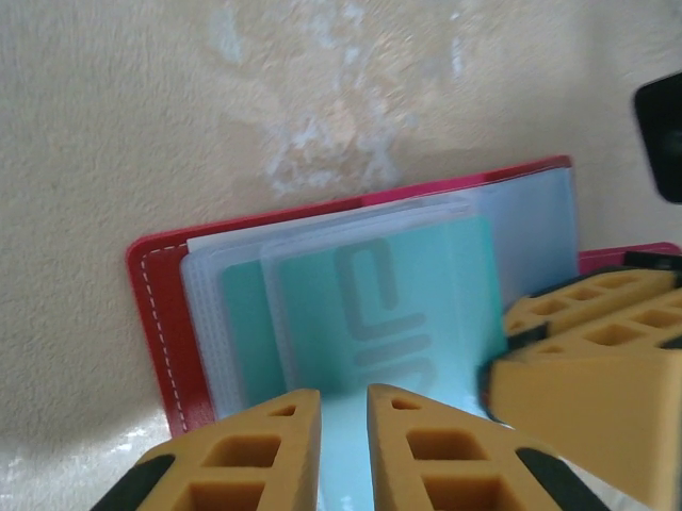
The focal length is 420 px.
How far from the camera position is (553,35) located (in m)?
0.147

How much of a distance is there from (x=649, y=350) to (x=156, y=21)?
124 mm

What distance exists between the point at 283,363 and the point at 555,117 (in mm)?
136

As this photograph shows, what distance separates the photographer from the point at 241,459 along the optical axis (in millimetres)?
73

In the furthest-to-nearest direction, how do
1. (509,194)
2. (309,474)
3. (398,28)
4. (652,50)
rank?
(652,50) > (509,194) > (398,28) > (309,474)

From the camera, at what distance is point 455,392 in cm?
10.8

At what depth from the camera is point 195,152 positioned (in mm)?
93

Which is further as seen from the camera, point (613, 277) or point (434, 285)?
point (613, 277)

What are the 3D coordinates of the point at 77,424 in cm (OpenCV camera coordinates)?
(-5.7, 3.8, 9.0)

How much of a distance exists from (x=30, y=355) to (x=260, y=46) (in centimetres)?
8.3

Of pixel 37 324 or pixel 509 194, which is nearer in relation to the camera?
pixel 37 324

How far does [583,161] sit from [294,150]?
0.130 m

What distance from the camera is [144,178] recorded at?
0.088m

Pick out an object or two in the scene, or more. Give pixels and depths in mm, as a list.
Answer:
- teal card (405, 309): 102 mm

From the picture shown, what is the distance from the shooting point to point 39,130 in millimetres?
78

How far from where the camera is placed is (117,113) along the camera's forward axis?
84mm

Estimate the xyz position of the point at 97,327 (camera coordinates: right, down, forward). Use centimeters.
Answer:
(-5.2, 1.6, 8.9)

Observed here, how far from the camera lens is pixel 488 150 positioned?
0.140 m
